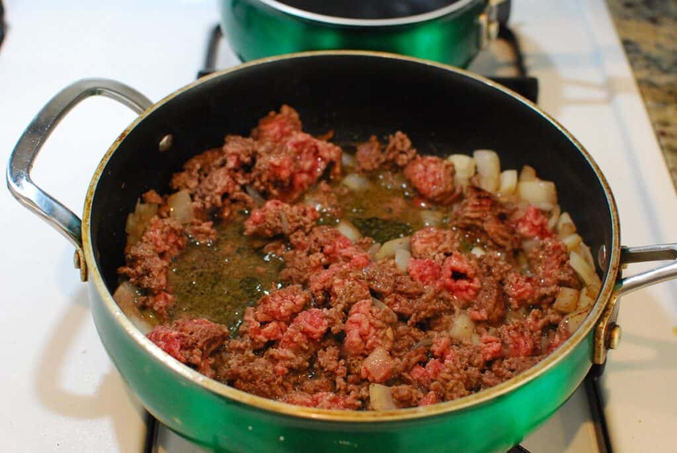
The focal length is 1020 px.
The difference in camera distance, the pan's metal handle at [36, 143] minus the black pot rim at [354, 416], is 0.102 m.
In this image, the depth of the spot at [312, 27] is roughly 0.684 m.
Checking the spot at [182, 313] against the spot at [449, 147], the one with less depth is the spot at [182, 313].
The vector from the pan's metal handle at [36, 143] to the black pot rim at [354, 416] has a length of 0.244 m.
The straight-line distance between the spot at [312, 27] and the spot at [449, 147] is 0.132 m.
